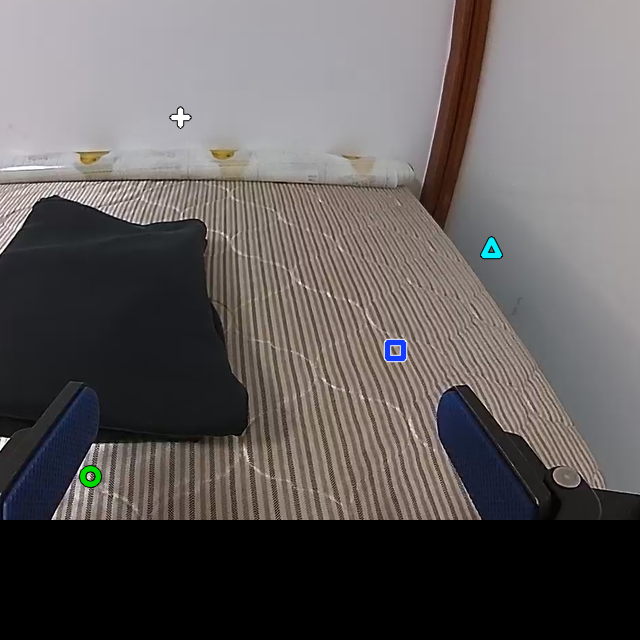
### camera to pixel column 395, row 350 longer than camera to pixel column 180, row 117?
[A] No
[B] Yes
A

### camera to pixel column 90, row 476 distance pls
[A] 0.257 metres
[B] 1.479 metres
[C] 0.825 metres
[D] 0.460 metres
A

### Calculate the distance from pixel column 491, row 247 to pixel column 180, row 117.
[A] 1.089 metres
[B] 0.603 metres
B

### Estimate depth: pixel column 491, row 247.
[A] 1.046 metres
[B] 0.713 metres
B

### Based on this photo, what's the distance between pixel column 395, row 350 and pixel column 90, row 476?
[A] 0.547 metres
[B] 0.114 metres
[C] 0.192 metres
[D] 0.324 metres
D

